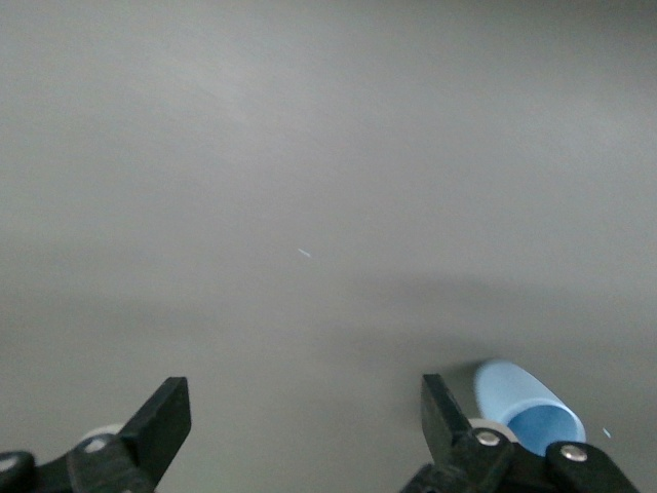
What's the camera's distance to the point at (180, 387)? Tell me briefly. Around 14.2cm.
The point at (269, 121): less than 30cm from camera? Answer yes or no. No.
Can you tell how far the point at (307, 310) is from the camera? Tell me briefly. 45.5cm.
Distance between the point at (337, 305) and the point at (180, 387) please
Answer in a sentence. They're about 31.6cm apart.
Estimate the distance from the camera to the point at (178, 199). Tell me briefly. About 44.0cm.
Tell me how far into the scene the point at (337, 305) sits, measured from the camera. Answer in a sentence. The camera is 45.2cm from the point at (337, 305).
distance from camera to the point at (537, 141)? Tell me briefly. Roughly 40.8cm.
